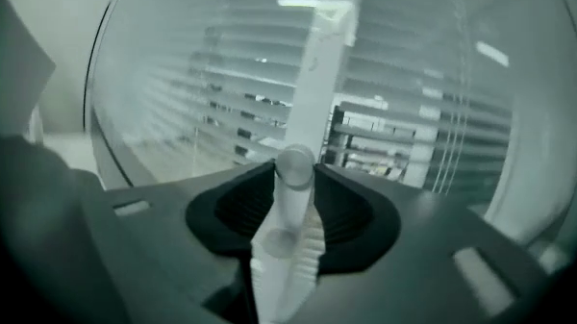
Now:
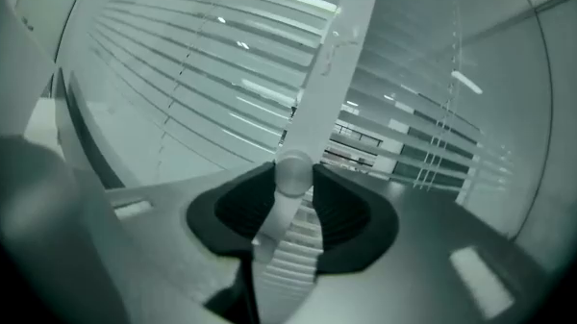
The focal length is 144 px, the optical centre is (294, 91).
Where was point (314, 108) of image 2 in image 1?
[308, 101]
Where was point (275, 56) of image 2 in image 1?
[272, 58]
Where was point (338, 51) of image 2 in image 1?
[326, 44]
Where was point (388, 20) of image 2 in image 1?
[379, 5]
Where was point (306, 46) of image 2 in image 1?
[299, 45]
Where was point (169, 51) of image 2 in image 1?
[184, 66]
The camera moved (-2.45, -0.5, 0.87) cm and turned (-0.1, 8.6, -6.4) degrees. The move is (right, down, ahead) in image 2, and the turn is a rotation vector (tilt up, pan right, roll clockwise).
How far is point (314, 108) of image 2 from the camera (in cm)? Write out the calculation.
In image 1: (308, 101)
Lens distortion: small
Corrected for the turn = (308, 101) rotated by (0.1, -8.6, 6.4) degrees = (285, 101)
Shift in x = 285 - 314 = -29 px
Pixels from centre = 285 - 294 = -9 px
Depth = (focal length * move right - pixels from centre * move ahead) / shift = (144 * (-2.45) - (-9) * 0.87) / (-29) = (-352.8 - (-7.83)) / (-29) = -344.97 / (-29) = 11.9 cm
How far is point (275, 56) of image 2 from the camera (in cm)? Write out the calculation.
In image 1: (272, 58)
Lens distortion: small
Corrected for the turn = (272, 58) rotated by (0.1, -8.6, 6.4) degrees = (253, 53)
Shift in x = 253 - 275 = -22 px
Pixels from centre = 253 - 294 = -41 px
Depth = (focal length * move right - pixels from centre * move ahead) / shift = (144 * (-2.45) - (-41) * 0.87) / (-22) = (-352.8 - (-35.67)) / (-22) = -317.13 / (-22) = 14.4 cm
